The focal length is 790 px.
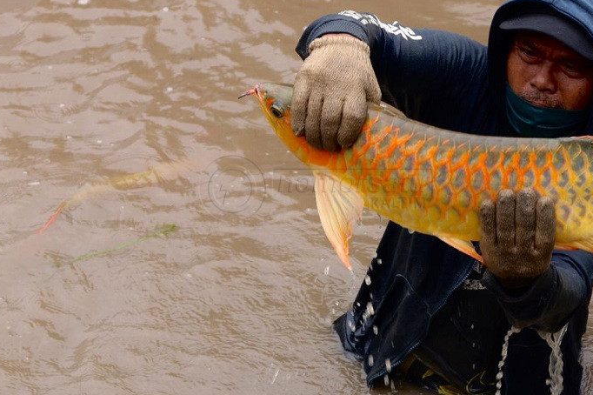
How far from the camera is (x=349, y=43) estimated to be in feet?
8.78

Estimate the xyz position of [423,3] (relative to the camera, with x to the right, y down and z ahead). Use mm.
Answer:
(1006, -1538, 6219)

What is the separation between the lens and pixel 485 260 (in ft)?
8.02

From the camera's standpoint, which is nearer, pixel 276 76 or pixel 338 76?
pixel 338 76

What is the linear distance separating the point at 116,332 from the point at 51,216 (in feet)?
3.31

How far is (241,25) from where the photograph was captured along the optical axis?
612 cm

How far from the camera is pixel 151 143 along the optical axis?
5.06 meters

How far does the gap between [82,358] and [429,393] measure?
1.58 meters

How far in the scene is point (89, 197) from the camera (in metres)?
4.61

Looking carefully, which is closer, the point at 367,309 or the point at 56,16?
the point at 367,309

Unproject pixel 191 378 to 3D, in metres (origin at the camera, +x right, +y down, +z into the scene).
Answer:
(-0.47, 0.82, 3.57)

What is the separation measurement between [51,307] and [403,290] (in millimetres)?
1787

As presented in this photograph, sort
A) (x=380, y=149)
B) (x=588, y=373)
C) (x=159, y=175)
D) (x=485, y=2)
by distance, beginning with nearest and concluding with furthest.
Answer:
(x=380, y=149) → (x=588, y=373) → (x=159, y=175) → (x=485, y=2)

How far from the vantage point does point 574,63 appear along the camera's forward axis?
270 centimetres

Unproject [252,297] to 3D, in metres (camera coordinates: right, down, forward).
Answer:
(-0.22, 0.51, 4.02)

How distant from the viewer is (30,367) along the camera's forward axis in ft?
11.8

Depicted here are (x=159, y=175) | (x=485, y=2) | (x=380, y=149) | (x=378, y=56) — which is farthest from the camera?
(x=485, y=2)

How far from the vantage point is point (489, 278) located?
253cm

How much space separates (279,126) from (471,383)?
1.50 m

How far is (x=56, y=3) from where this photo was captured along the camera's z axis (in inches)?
254

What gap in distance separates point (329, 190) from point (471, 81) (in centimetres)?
92

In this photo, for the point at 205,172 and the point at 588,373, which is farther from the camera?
the point at 205,172

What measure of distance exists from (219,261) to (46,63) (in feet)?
8.28
